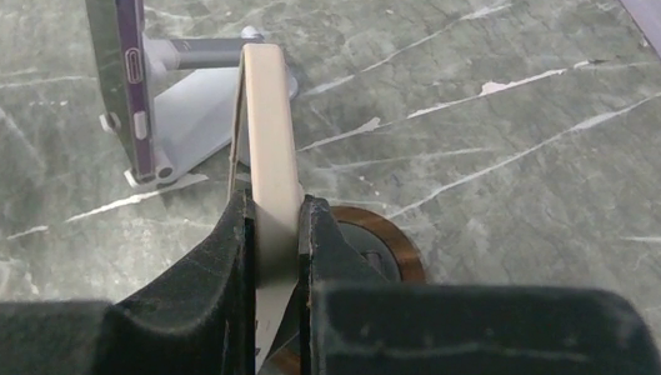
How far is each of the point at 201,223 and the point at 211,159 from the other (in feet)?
0.140

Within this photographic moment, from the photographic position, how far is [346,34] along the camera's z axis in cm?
36.1

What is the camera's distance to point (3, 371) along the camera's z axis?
0.103 feet

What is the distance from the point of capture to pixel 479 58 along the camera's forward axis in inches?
12.96

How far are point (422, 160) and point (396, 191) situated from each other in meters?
0.024

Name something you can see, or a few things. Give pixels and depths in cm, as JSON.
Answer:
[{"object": "round wooden-based stand", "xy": [392, 250], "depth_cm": 28.3}, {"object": "white stand", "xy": [190, 121], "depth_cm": 35.3}]

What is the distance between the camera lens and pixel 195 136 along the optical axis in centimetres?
34.6

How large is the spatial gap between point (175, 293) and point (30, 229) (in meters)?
0.324

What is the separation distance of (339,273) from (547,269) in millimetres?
210

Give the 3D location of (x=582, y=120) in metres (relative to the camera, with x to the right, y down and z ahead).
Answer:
(0.137, -0.037, 0.298)

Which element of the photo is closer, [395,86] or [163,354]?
[163,354]

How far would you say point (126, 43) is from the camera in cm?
24.0

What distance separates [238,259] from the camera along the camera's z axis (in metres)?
0.097

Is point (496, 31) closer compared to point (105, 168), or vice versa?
point (496, 31)

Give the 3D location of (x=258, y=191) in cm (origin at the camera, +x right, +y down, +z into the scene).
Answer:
(-1.7, 0.1, 13.0)

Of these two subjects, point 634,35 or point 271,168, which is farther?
point 634,35

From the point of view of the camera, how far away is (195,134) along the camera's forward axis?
1.137 feet

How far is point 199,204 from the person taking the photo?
13.03 inches
